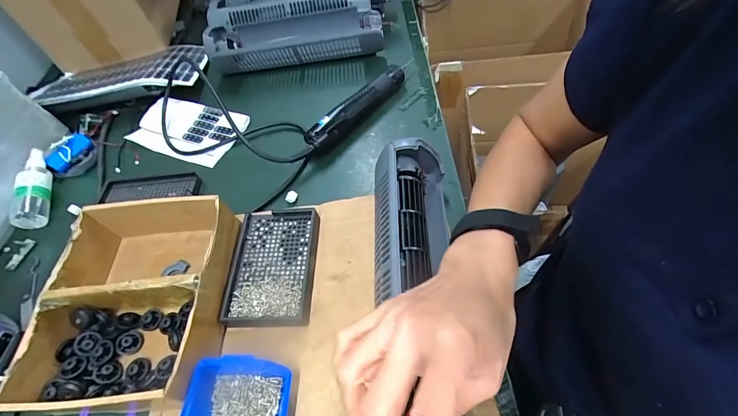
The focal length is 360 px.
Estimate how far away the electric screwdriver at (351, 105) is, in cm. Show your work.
Opposite edges: (313, 145), (413, 58)
Real size parallel to the image plane ≈ 20.5 cm
Size in the image = √((413 − 313)² + (145 − 58)²) = 133 px
Distance from the camera = focal length × real size ÷ size in the image = 360 × 20.5 ÷ 133 = 55.5 cm
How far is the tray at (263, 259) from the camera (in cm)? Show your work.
Opposite edges: (269, 211), (269, 326)
Real size parallel to the image plane ≈ 13.1 cm
Size in the image = 326 − 211 = 115 px
Distance from the camera = focal length × real size ÷ size in the image = 360 × 13.1 ÷ 115 = 41.0 cm
